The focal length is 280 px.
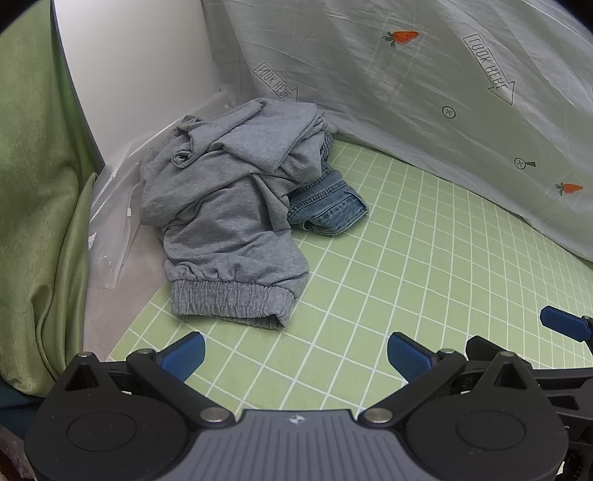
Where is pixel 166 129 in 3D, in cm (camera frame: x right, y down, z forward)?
(-27.3, -29.5, 48.6)

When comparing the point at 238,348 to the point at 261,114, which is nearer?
the point at 238,348

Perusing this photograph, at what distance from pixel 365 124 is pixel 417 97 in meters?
0.15

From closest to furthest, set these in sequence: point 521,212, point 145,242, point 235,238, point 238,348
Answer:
point 238,348
point 235,238
point 145,242
point 521,212

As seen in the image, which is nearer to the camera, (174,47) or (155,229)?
(155,229)

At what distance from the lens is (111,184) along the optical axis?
416 mm

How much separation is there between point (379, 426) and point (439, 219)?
0.49m

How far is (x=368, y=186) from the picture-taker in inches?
19.86

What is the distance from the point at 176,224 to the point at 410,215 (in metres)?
0.38

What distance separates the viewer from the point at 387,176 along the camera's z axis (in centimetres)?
53.0

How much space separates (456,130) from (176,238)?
1.853 feet

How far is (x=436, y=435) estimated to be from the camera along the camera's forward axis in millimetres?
49

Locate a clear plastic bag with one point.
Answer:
(111, 229)

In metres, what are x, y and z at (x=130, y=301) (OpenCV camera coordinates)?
(-0.228, 0.045, 0.332)

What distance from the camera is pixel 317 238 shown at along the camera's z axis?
1.347ft

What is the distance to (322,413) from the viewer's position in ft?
0.20

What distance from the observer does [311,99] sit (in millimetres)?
576

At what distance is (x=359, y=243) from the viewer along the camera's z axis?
0.41 meters

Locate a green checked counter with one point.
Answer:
(408, 259)
